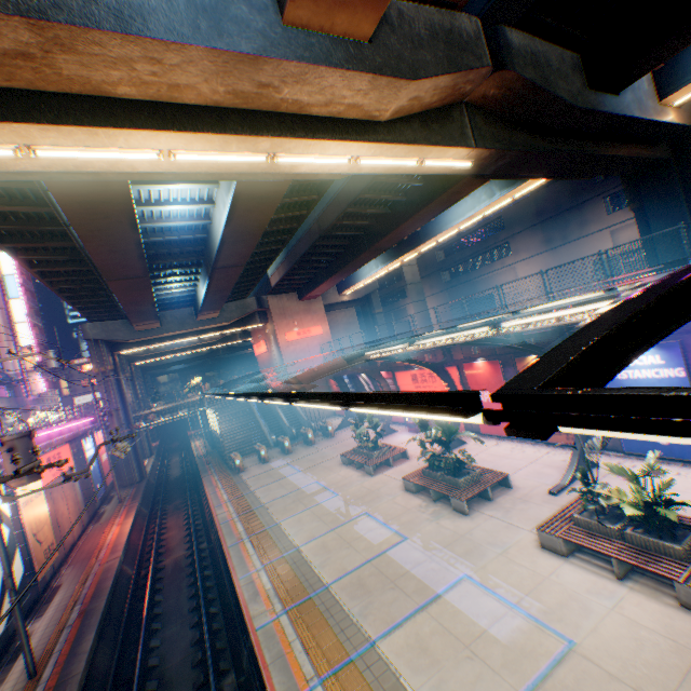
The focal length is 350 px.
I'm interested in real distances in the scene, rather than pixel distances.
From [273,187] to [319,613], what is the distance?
14333 mm

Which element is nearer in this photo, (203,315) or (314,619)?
(314,619)

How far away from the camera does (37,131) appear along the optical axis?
20.7ft

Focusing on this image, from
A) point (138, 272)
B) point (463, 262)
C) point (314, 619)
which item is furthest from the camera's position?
point (463, 262)

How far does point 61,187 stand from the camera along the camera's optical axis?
33.4 feet

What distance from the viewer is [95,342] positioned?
105ft

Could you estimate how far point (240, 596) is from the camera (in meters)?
11.7

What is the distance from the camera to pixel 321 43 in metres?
7.33

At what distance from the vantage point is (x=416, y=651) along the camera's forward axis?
7.96m

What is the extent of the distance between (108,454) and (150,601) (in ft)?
53.3

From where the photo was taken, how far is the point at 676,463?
1266 cm

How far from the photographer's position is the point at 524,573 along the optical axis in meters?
9.42

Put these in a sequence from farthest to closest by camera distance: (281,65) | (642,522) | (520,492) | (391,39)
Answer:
(520,492) → (642,522) → (391,39) → (281,65)

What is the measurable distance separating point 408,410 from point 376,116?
9305 millimetres

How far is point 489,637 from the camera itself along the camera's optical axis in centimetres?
784

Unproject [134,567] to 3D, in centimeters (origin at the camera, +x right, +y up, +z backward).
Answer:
(-1098, -1154, -1797)

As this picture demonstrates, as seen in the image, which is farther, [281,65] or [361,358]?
[361,358]

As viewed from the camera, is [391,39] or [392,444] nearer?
[391,39]

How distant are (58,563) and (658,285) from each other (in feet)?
81.7

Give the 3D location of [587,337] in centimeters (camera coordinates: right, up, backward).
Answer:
(182, 6, -260)

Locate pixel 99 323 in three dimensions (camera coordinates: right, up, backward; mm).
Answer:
(-22628, 2039, -31828)

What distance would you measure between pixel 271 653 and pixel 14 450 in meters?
9.60

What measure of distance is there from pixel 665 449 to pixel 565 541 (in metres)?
6.75
